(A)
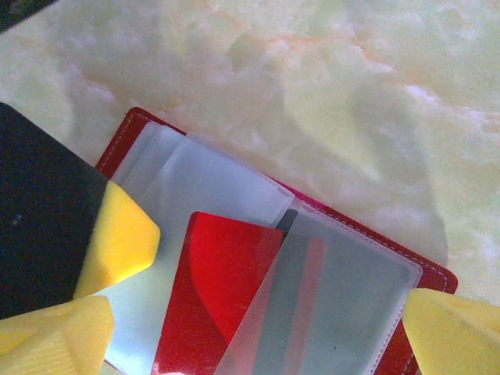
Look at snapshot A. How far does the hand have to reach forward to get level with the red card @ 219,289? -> 2.1 centimeters in the pointing direction.
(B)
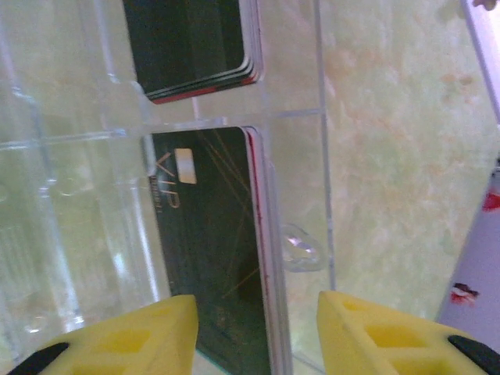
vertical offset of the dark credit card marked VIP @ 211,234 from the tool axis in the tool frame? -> Shift 2.2 centimeters up to line up.
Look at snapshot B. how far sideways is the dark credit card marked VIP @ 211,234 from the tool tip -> That's 1.4 centimeters left.
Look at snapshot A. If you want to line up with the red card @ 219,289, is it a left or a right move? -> Easy: left.
